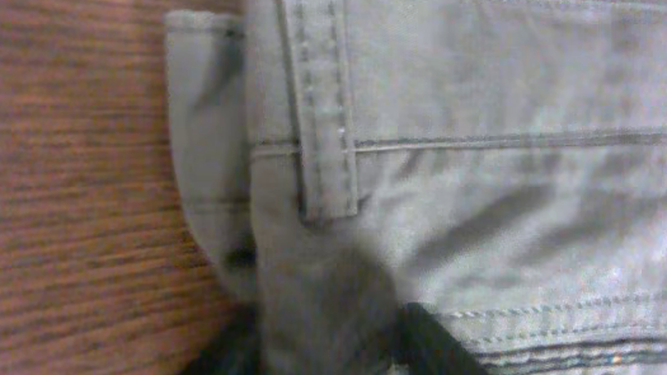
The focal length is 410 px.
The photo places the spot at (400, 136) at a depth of 10.5 cm.
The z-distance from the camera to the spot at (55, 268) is 8.3 cm.
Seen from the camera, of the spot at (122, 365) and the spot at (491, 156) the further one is the spot at (491, 156).
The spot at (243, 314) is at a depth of 8.3 cm.
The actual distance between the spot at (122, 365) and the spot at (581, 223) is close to 13.8 cm.
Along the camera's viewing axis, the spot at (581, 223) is 13.5 cm out.
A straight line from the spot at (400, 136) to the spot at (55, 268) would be 8.2 cm long.
